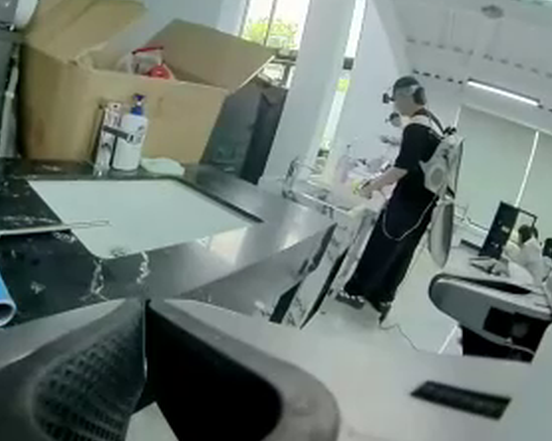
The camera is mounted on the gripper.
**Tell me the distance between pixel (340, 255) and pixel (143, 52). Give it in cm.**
122.5cm or so.

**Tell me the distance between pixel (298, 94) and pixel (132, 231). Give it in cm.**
177.4cm or so.

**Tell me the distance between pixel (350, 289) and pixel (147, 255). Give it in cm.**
229.5cm or so.

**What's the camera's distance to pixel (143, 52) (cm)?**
It's 75.1cm away.

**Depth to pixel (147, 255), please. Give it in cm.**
I'd say 38.3cm.

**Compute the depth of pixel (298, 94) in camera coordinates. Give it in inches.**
I'd estimate 76.6in.

